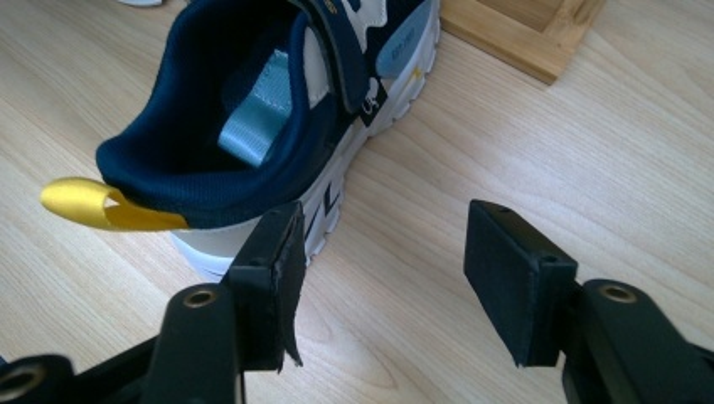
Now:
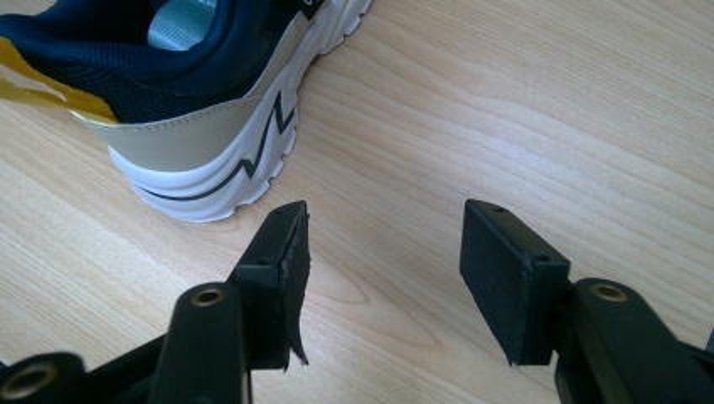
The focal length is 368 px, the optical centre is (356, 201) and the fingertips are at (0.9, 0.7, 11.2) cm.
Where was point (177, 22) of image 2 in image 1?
[250, 126]
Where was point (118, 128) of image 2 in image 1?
[188, 232]
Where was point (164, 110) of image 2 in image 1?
[231, 219]
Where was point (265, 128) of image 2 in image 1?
[314, 215]
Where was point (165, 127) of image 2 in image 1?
[230, 231]
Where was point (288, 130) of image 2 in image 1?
[333, 210]
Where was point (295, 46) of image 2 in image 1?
[350, 141]
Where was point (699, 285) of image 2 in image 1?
out of view
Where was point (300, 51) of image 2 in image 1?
[354, 144]
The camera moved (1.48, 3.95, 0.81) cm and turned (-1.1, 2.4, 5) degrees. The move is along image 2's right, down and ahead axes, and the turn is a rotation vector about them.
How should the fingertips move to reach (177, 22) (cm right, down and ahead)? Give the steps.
Same point in image 1: (250, 126)
Lens distortion: small
Corrected for the turn = (250, 126) rotated by (1.1, -2.4, -5) degrees = (226, 128)
Disparity in y = 128 − 22 = 106 px
Pixels from centre = 128 − 201 = -73 px
Depth = (focal length × move down − pixels from centre × move ahead) ÷ disparity = (368 × 3.95 − (-73) × 0.81) ÷ 106 = (1453.6 − (-59.13)) ÷ 106 = 1512.73 ÷ 106 = 14.3 cm
Right of the camera = (x − centre x) × depth ÷ focal length = (177 − 356) × 14.3 ÷ 368 = -7.0 cm
Down from the camera = (y − centre y) × depth ÷ focal length = (22 − 201) × 14.3 ÷ 368 = -7.0 cm
From the fingertips = (right, down, depth) − fingertips = (-7.0, -7.0, 14.3) − (0.9, 0.7, 11.2) = (-7.9, -7.7, 3.1) cm
Would closing now pinch that exact spot? no
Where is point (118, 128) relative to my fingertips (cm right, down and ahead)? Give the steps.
Same point in image 1: (188, 232)
Lens distortion: small
Corrected for the turn = (188, 232) rotated by (1.1, -2.4, -5) degrees = (172, 241)
Disparity in y = 241 − 128 = 113 px
Pixels from centre = 241 − 201 = 40 px
Depth = (focal length × move down − pixels from centre × move ahead) ÷ disparity = (368 × 3.95 − 40 × 0.81) ÷ 113 = (1453.6 − 32.4) ÷ 113 = 1421.2 ÷ 113 = 12.6 cm
Right of the camera = (x − centre x) × depth ÷ focal length = (118 − 356) × 12.6 ÷ 368 = -8.1 cm
Down from the camera = (y − centre y) × depth ÷ focal length = (128 − 201) × 12.6 ÷ 368 = -2.5 cm
From the fingertips = (right, down, depth) − fingertips = (-8.1, -2.5, 12.6) − (0.9, 0.7, 11.2) = (-9.0, -3.2, 1.4) cm
Would closing now pinch that exact spot? no
